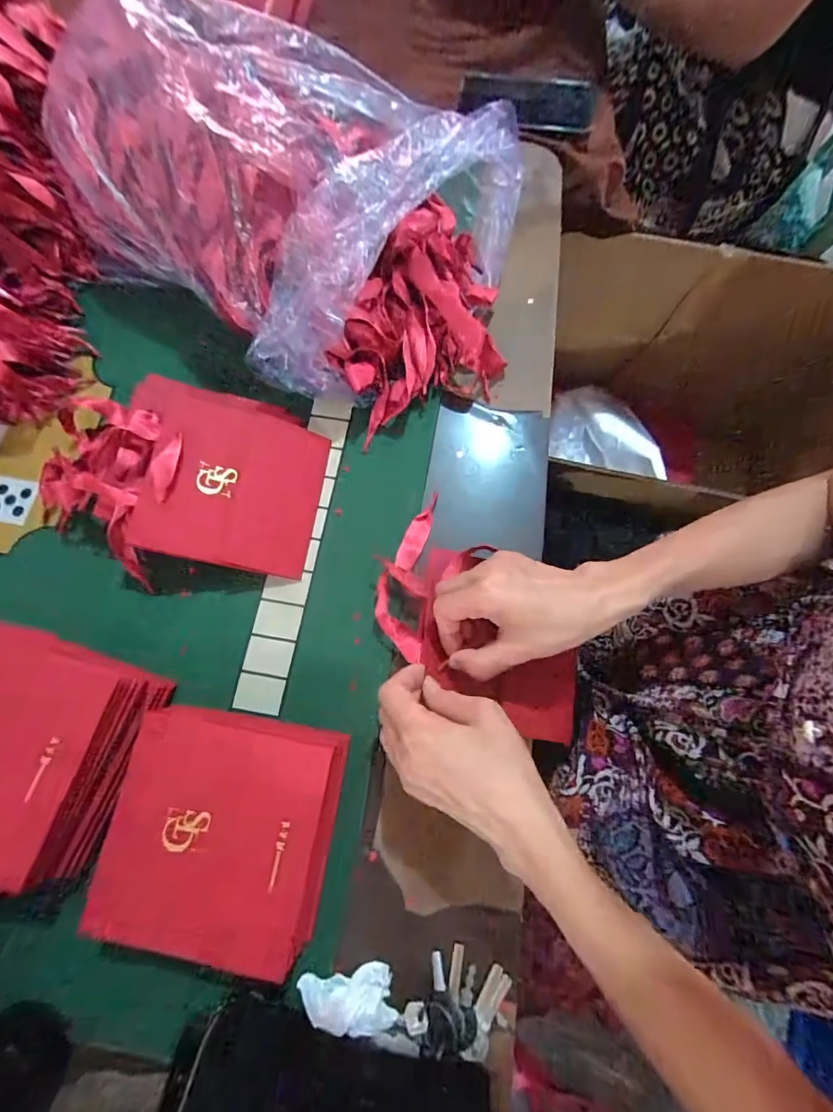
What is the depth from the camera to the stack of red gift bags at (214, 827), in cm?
33.1
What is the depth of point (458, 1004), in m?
0.32
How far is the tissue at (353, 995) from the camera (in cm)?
32.4
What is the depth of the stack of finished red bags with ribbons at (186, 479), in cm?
41.3
